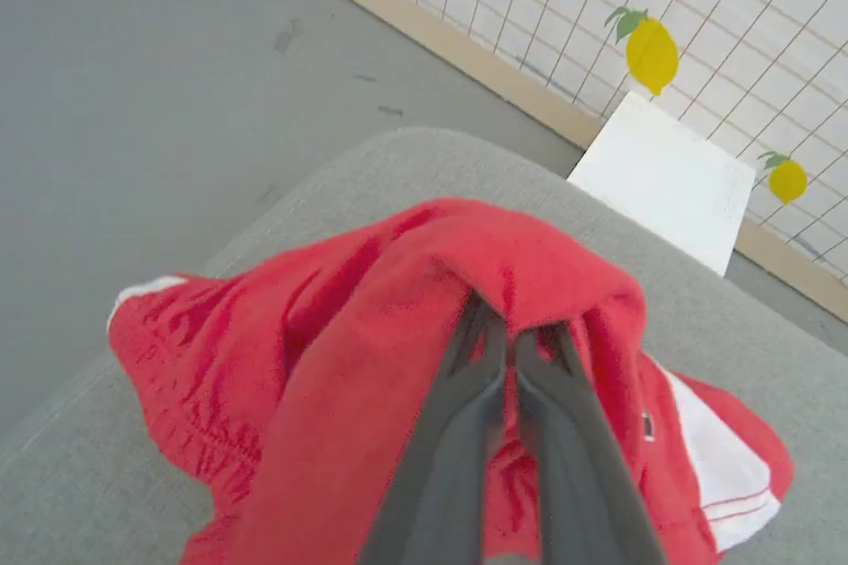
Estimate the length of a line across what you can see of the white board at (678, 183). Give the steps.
Actual span ≈ 21.5 cm
Edges: (599, 134), (740, 222)
Apparent span = sqrt((740 - 599)^2 + (222 - 134)^2) = 166 px
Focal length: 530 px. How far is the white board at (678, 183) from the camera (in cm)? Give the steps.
Depth = focal length * actual span / apparent span = 530 * 21.5 / 166 = 68.6 cm
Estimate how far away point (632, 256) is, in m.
0.317
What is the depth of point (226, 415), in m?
0.182
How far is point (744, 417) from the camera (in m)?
0.232
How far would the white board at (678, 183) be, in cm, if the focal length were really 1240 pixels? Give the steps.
Depth = focal length * actual span / apparent span = 1240 * 21.5 / 166 = 160.6 cm
